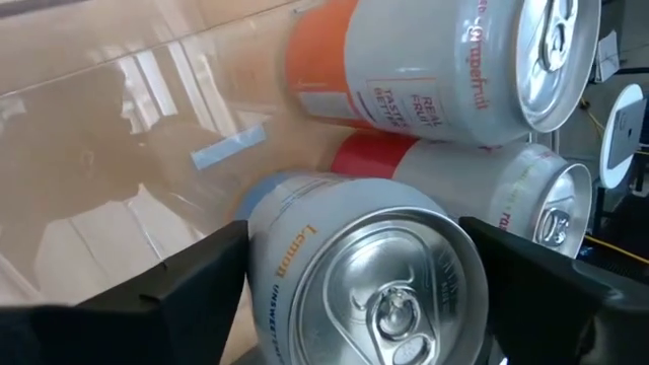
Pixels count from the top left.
The displacement from the fingertips to the orange-and-white can at (406,71) in the end-effector frame is 0.8 in right, 2.0 in up and 1.3 in forward.
Right now, the blue-and-white lemon can at (375,274) is 1.1 in from the gripper tips.
